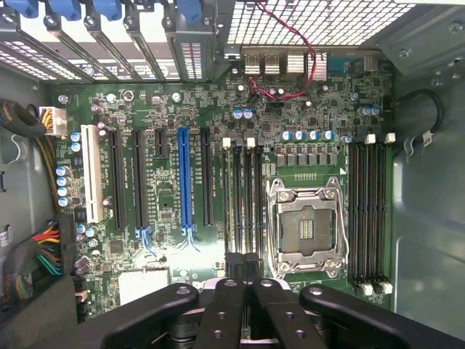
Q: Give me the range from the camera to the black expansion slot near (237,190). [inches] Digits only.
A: 10.8
